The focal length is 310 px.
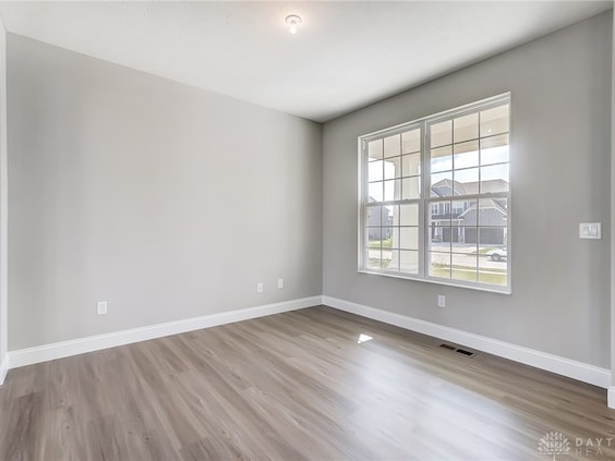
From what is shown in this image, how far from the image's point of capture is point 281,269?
4.44 meters

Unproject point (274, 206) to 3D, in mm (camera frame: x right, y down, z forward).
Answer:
(-472, -340, 4367)

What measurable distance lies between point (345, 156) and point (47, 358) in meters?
4.05

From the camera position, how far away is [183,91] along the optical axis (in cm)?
351

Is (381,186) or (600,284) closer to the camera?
(600,284)

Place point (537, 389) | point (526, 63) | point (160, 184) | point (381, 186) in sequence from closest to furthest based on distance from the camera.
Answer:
point (537, 389) < point (526, 63) < point (160, 184) < point (381, 186)

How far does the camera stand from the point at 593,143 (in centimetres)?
237

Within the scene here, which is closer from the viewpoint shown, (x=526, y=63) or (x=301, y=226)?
(x=526, y=63)

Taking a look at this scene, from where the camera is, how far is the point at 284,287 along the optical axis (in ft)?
14.6

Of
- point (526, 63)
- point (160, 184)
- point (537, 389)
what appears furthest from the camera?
point (160, 184)

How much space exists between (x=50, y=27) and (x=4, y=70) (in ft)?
1.68

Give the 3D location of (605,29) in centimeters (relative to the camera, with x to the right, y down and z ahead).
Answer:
(225, -151, 230)

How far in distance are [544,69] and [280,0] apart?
89.5 inches

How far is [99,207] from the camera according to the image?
303 centimetres

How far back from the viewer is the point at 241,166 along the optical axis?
13.2 feet

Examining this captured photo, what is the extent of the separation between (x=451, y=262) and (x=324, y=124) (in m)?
2.85

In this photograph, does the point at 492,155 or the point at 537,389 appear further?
the point at 492,155

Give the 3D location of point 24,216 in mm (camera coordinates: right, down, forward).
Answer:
(-2469, -124, 2701)

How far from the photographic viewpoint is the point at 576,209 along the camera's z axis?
2.46 metres

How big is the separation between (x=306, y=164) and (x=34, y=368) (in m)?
3.81

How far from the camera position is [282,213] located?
4468 millimetres

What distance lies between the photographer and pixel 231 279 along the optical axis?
3.94 meters

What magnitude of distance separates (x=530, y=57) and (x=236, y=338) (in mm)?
3899
